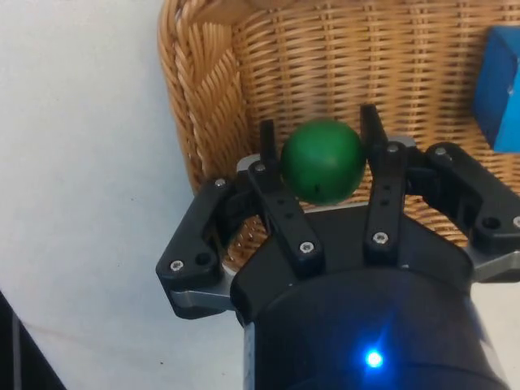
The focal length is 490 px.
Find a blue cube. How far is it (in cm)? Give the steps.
Position in the image: (500, 90)
Endpoints: (496, 26), (496, 152)
Span in the image = 152 − 26 = 126 px
True span ≈ 6.8 cm
Depth = focal length × true span / span in the image = 490 × 6.8 / 126 = 26.4 cm
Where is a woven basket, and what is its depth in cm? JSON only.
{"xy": [204, 90], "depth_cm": 26.0}
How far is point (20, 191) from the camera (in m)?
0.38
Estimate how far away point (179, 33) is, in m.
0.23
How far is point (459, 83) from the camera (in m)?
0.29
